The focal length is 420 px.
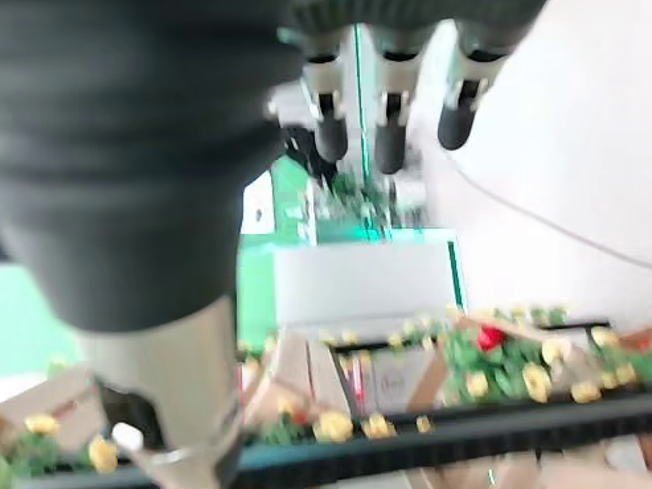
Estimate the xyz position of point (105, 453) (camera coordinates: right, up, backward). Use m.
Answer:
(-0.242, -0.230, -0.457)

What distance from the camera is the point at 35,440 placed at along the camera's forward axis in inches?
18.78

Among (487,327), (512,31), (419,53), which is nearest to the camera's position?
(512,31)

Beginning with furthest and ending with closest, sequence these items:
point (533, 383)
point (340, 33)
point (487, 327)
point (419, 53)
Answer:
point (487, 327) → point (533, 383) → point (419, 53) → point (340, 33)

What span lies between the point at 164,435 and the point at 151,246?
0.044 meters

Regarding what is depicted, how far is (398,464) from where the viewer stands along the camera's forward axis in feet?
1.340

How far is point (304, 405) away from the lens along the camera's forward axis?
54.3 cm

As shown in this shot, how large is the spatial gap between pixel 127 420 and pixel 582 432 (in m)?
0.500

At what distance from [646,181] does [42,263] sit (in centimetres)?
124.9

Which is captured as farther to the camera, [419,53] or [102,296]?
[419,53]

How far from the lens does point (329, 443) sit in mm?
413

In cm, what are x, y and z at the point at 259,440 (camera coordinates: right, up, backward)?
(-7.7, -22.9, -48.5)

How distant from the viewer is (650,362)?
64.1cm

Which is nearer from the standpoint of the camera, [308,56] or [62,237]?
[62,237]

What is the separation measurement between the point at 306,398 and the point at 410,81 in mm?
481

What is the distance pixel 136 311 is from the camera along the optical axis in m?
0.066

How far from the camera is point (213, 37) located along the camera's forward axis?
5.2 cm

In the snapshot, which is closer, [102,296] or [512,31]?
[102,296]

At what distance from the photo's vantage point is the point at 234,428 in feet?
0.302

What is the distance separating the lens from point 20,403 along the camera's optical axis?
1.800 ft

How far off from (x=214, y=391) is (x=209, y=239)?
0.034 meters

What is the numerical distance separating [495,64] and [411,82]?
32 millimetres

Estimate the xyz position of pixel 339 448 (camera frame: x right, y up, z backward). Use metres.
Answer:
(0.013, -0.199, -0.403)
